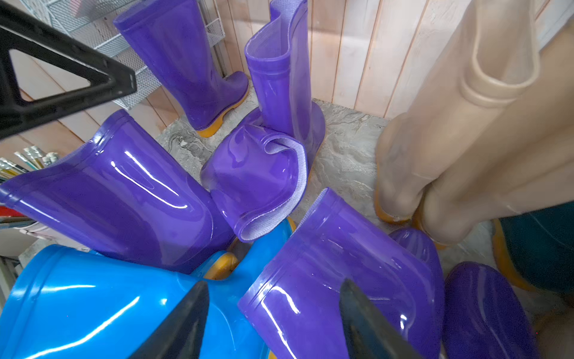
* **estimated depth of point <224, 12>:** 23.4 inches
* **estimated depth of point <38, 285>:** 6.8 inches
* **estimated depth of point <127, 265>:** 8.3 inches
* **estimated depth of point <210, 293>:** 9.3 inches
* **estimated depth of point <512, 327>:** 8.9 inches
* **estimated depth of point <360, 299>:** 3.0 inches
